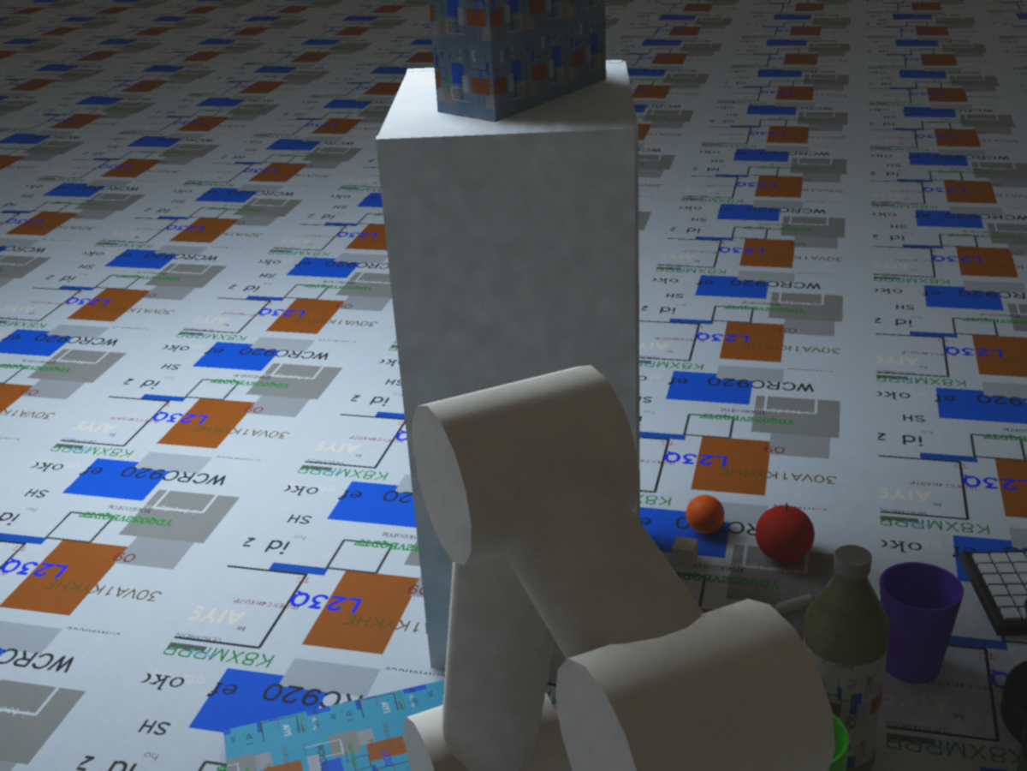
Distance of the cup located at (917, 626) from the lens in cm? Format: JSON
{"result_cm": 116}
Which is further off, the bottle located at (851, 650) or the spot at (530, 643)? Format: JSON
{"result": "bottle located at (851, 650)"}
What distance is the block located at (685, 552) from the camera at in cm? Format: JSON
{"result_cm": 138}
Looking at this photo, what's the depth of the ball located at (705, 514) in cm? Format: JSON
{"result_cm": 142}
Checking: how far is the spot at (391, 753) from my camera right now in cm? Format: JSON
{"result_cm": 113}
